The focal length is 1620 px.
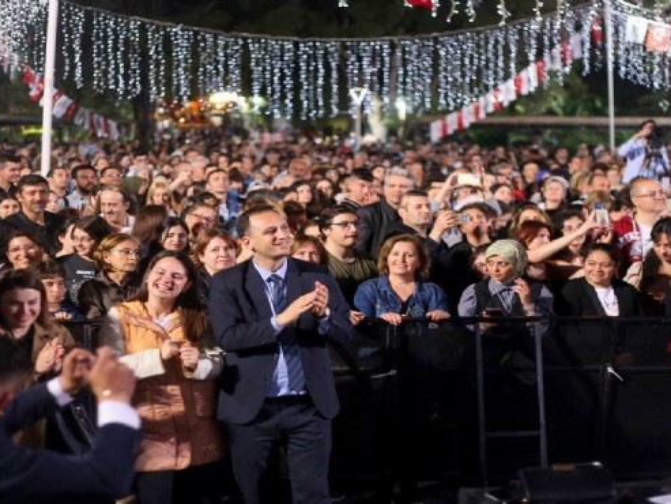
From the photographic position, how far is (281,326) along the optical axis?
8.24 m

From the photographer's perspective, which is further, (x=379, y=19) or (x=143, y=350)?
(x=379, y=19)

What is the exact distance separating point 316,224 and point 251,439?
3833 mm

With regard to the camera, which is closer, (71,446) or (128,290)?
(71,446)

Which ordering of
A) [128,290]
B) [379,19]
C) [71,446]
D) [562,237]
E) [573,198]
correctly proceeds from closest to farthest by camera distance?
[71,446]
[128,290]
[562,237]
[573,198]
[379,19]

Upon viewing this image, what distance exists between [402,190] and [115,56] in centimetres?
1998

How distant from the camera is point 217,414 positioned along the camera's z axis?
28.2 ft

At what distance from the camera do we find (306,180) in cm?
1815

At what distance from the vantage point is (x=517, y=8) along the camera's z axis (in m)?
36.5

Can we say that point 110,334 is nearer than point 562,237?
Yes

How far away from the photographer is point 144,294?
339 inches

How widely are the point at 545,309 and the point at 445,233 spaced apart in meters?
2.63

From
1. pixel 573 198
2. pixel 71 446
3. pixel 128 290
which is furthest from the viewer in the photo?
pixel 573 198

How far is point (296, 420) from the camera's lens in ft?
27.6

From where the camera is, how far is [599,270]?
35.8ft

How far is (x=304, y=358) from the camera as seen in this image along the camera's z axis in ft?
27.8

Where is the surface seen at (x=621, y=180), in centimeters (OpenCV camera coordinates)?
(373, -93, 2114)

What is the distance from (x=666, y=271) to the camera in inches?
470

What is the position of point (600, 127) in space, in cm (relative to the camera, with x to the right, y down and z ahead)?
(686, -322, 4188)

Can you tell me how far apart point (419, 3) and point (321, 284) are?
1219 cm

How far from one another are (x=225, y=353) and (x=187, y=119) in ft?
121

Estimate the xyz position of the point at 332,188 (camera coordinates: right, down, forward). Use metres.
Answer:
(-0.03, -0.72, 18.34)

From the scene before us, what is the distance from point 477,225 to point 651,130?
861 cm
